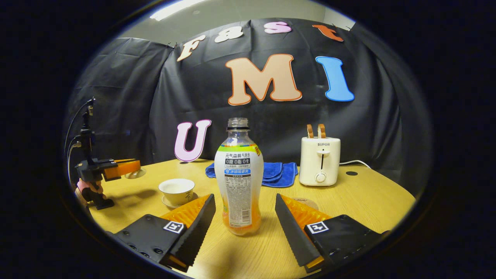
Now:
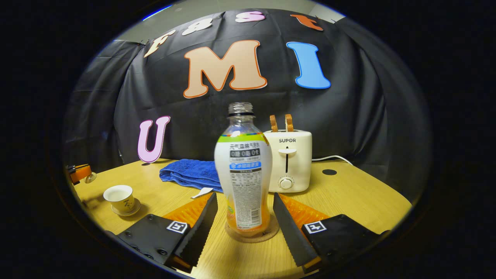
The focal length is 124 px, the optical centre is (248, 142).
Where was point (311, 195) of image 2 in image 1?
[338, 188]
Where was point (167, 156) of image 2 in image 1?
[205, 157]
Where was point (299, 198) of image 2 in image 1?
[328, 191]
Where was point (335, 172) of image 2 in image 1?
[357, 173]
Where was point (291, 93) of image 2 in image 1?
[322, 105]
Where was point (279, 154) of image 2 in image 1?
[317, 154]
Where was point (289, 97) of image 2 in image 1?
[320, 108]
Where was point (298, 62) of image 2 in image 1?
[327, 77]
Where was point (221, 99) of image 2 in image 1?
[262, 108]
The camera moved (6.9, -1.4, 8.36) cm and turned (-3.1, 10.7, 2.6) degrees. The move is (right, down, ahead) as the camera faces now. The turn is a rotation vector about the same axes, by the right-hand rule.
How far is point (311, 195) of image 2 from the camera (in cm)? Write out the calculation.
Match in image 1: (338, 188)
Lens distortion: too large to triangulate
Estimated depth ~ 25.7 cm
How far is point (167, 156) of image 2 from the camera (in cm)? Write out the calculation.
Match in image 1: (205, 157)
Lens distortion: too large to triangulate
Estimated depth ~ 64.4 cm
